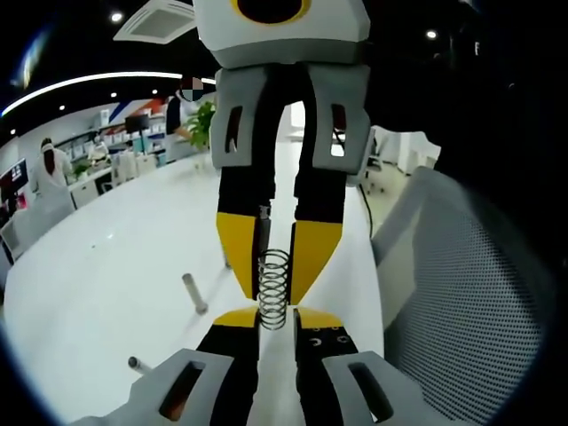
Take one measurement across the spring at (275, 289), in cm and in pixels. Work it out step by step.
Actual size ~ 1.4 cm
Edge pixels: (258, 289), (286, 289)
Apparent size = 286 - 258 = 28 px
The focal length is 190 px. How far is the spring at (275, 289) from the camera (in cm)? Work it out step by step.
Depth = focal length * actual size / apparent size = 190 * 1.4 / 28 = 9.5 cm
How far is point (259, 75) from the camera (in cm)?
7.8
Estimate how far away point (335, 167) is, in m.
0.077
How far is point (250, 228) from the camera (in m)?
0.085
